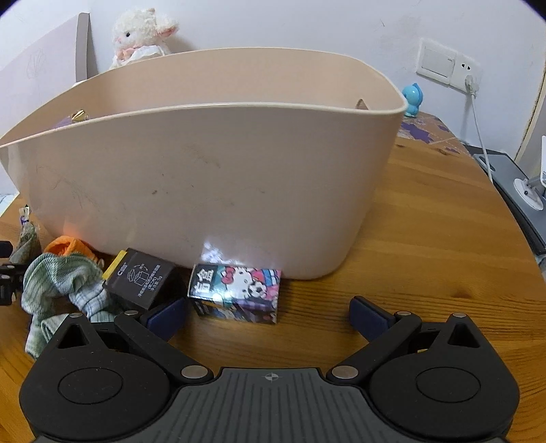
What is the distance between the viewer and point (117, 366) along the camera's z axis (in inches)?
2.04

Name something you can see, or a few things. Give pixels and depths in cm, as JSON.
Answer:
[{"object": "cartoon-printed box", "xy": [235, 292], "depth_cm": 13.5}, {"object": "black carton", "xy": [141, 279], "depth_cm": 12.9}]

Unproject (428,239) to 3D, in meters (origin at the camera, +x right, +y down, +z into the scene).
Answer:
(0.137, 0.000, 0.195)

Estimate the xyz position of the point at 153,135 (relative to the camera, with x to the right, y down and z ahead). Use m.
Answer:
(-0.042, -0.036, 0.078)

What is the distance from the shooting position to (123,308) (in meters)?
0.130

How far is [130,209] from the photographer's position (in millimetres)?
113

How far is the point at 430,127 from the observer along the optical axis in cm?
38.7

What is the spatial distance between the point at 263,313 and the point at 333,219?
64mm

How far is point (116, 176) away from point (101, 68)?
0.671 metres

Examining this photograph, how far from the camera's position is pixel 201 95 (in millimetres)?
246

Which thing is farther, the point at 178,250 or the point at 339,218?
the point at 178,250

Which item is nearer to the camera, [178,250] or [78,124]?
[78,124]

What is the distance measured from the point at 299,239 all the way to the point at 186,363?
0.258 ft

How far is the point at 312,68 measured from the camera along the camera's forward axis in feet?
0.697

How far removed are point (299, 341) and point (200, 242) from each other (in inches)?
3.12

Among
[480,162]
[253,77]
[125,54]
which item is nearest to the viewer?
[253,77]

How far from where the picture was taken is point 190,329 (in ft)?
0.467

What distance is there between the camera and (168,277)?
0.133 metres
